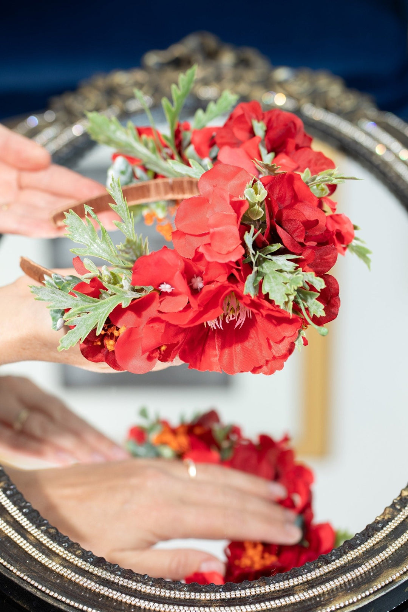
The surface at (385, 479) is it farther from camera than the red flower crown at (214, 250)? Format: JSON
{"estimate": true}
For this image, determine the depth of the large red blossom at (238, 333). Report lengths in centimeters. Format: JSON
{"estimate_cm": 55.2}
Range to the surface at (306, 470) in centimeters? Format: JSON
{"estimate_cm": 66.6}
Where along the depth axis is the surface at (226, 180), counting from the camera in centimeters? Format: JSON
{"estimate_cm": 54.6}
